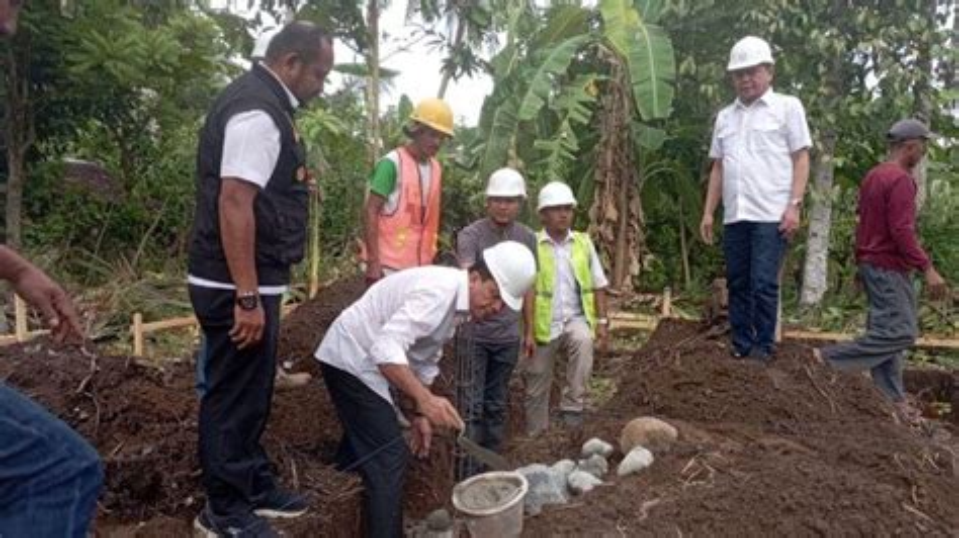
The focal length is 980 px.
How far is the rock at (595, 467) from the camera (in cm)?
464.1
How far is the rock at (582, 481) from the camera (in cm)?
439.5
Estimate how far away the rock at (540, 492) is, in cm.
436.3
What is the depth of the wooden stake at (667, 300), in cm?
962.1
